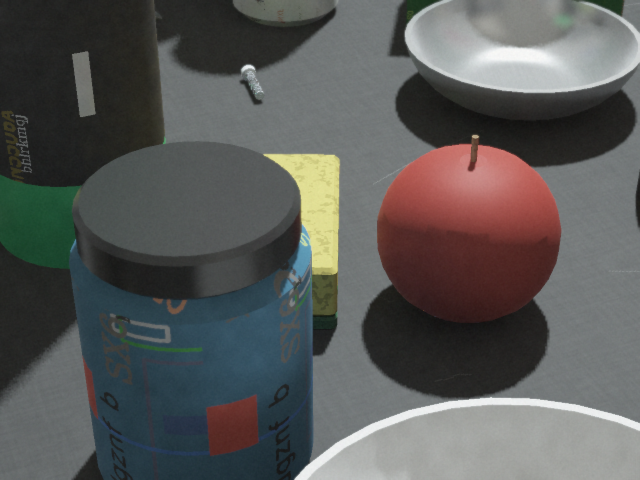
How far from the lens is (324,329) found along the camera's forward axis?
483 millimetres

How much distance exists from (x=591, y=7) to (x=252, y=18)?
0.191 m

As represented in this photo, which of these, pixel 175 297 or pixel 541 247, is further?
pixel 541 247

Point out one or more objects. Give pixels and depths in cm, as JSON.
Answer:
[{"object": "jar", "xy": [195, 314], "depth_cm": 34.9}, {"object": "bowl", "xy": [523, 55], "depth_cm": 67.0}]

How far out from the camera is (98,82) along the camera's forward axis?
47.5cm

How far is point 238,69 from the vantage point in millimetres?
670

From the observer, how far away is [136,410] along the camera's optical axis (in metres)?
0.372

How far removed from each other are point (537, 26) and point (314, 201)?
0.230 meters

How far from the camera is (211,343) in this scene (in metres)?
0.354

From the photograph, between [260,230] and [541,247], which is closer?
[260,230]

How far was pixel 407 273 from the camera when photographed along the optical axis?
0.461 m

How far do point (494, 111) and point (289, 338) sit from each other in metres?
0.261

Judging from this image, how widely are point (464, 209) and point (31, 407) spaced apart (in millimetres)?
171

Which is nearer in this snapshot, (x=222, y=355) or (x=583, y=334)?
(x=222, y=355)

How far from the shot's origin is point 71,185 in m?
0.495

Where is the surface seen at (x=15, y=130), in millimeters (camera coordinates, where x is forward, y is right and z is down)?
(484, -118, -43)

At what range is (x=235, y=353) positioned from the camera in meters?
0.359

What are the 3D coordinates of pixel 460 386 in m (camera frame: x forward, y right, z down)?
(0.456, 0.051, 0.054)
